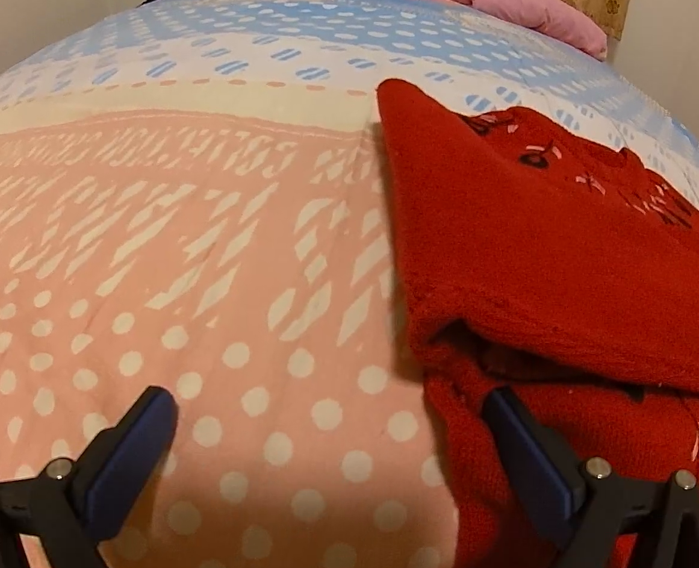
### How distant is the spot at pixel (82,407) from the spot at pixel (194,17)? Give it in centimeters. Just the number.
66.0

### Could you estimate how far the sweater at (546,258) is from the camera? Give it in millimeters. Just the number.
116

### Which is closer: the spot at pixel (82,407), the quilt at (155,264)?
spot at pixel (82,407)

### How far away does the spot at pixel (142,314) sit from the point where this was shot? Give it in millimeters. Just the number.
121

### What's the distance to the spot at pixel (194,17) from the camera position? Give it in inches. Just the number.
18.7

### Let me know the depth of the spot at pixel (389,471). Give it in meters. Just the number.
0.095

